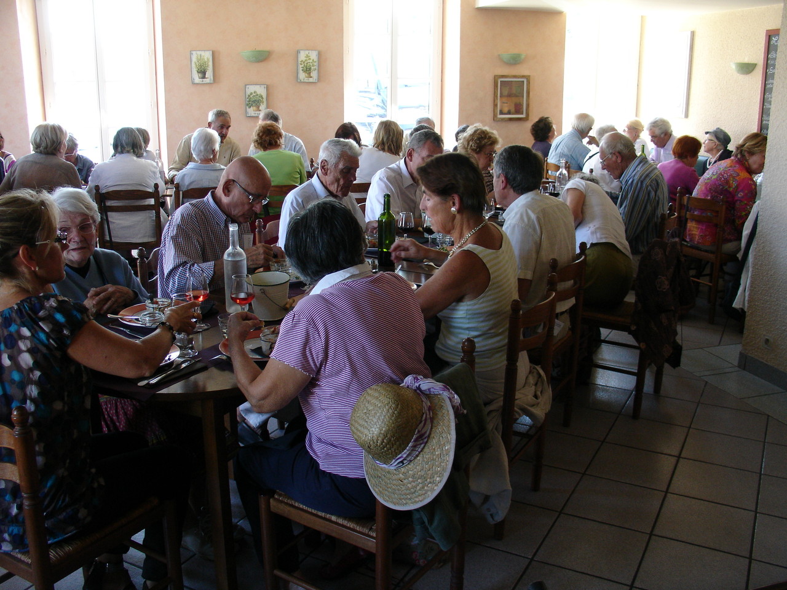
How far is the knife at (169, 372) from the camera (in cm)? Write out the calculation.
Edge pixels: (137, 385), (198, 360)
Physical span parallel to the image plane ~ 17.6 cm
Span in the image = sqrt((198 - 137)**2 + (385 - 360)**2) = 66 px
Focal length ~ 680 px
Depth = focal length * physical span / span in the image = 680 * 17.6 / 66 = 181.3 cm
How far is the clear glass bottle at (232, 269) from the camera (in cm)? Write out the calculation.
Edge pixels: (235, 223), (235, 312)
Physical span parallel to the image plane ~ 31.2 cm
Span in the image = 312 - 223 = 89 px
Depth = focal length * physical span / span in the image = 680 * 31.2 / 89 = 238.4 cm
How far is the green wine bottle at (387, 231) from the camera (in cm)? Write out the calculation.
Edge pixels: (387, 193), (385, 269)
Physical span parallel to the image plane ~ 37.1 cm
Span in the image = sqrt((387 - 385)**2 + (269 - 193)**2) = 76 px
Depth = focal length * physical span / span in the image = 680 * 37.1 / 76 = 331.9 cm
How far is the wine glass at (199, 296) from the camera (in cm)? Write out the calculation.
Edge pixels: (196, 276), (201, 331)
Physical span parallel to the image plane ~ 18.3 cm
Span in the image = sqrt((201 - 196)**2 + (331 - 276)**2) = 55 px
Depth = focal length * physical span / span in the image = 680 * 18.3 / 55 = 226.3 cm
